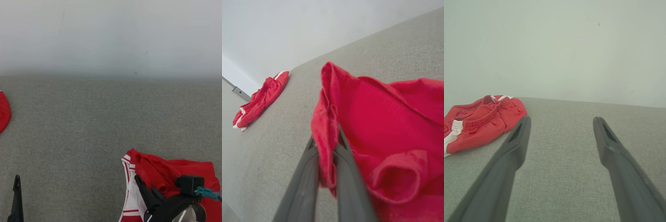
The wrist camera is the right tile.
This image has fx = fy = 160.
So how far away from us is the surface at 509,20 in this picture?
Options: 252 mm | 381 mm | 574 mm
574 mm
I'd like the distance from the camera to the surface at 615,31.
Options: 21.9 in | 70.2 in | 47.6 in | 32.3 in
21.9 in
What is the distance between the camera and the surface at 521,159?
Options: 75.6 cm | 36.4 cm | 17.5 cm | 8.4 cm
8.4 cm
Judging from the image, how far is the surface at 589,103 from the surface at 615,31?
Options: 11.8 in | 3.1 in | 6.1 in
11.8 in
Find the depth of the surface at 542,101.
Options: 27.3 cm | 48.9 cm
48.9 cm
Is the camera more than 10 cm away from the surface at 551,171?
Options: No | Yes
Yes
